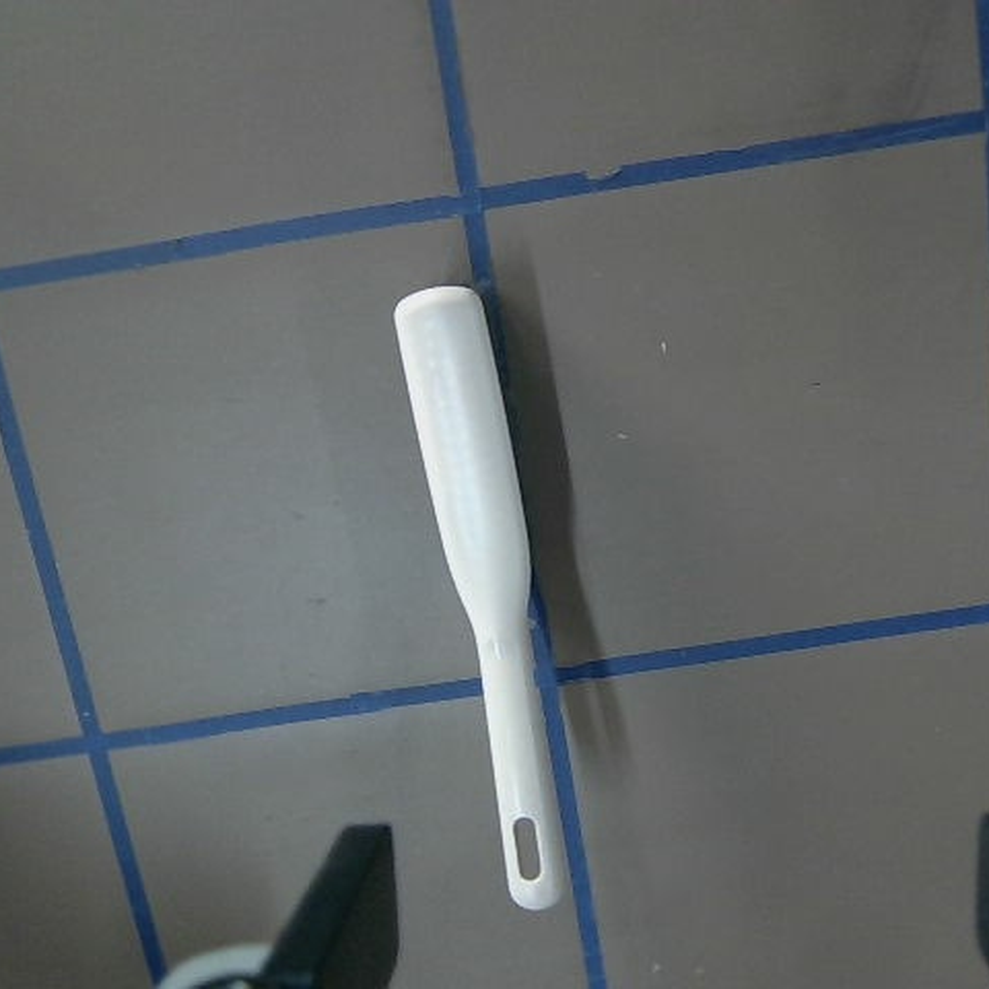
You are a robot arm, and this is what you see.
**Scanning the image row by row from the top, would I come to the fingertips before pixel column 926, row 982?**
yes

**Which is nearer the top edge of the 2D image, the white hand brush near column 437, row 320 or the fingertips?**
the white hand brush near column 437, row 320

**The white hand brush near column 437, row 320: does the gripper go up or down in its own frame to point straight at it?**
up

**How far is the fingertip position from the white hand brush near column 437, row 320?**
roughly 288 millimetres

